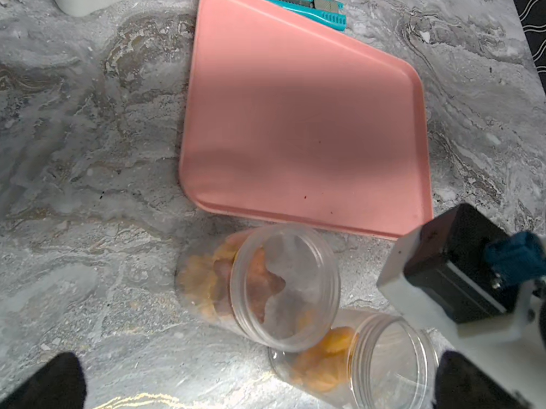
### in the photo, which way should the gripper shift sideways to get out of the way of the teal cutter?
left

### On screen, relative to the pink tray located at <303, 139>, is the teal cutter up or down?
up

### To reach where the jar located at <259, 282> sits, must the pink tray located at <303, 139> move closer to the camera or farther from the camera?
closer

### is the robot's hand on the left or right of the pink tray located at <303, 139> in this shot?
left

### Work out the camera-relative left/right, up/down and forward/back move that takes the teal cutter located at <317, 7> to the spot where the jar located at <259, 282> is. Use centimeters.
left 6.7, down 23.4, back 22.7

